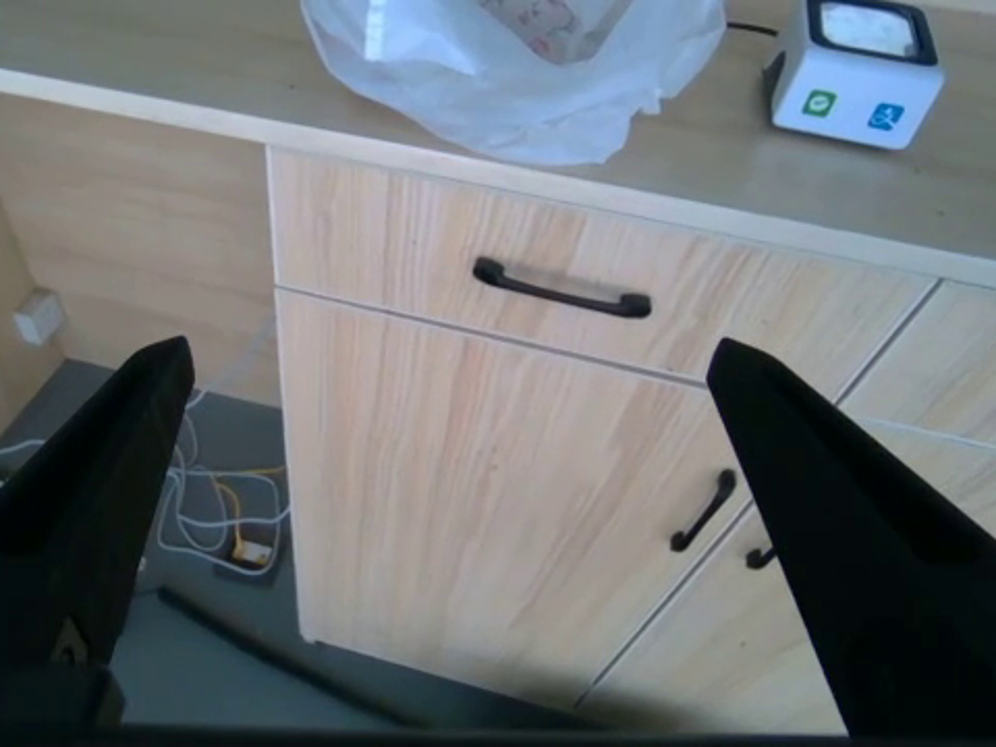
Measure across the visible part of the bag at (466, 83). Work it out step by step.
True size ≈ 22.6 cm
Edge pixels: (345, 83), (685, 83)
Apparent size = 685 - 345 = 340 px
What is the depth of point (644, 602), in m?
0.788
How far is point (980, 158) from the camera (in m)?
0.512
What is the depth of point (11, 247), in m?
1.271
